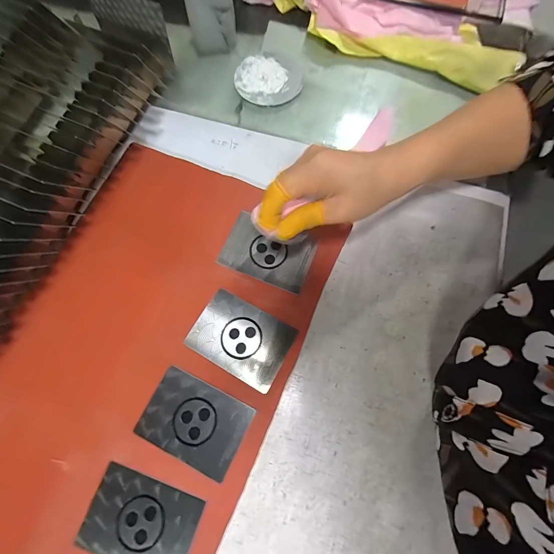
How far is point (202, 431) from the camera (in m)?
0.268
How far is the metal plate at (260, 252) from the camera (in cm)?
31.7
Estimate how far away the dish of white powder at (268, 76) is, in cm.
39.6
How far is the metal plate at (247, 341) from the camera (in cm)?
29.2
